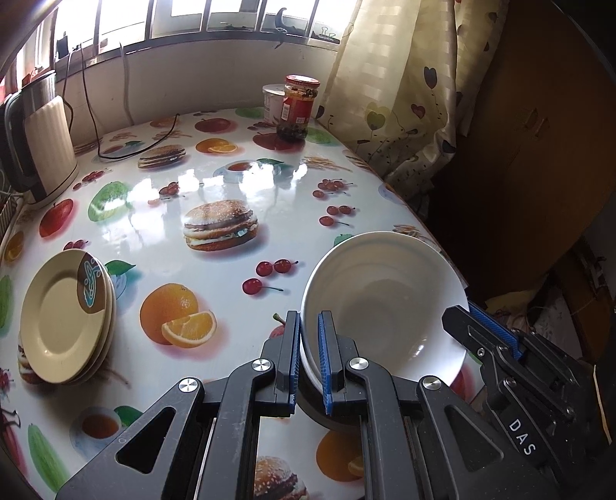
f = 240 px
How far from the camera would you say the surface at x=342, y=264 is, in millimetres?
147
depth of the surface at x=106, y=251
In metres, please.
0.214
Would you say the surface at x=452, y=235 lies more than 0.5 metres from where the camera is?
yes
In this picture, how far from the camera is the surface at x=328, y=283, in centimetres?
14.3
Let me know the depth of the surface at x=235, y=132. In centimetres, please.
43.1
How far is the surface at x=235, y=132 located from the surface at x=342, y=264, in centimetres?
42.7
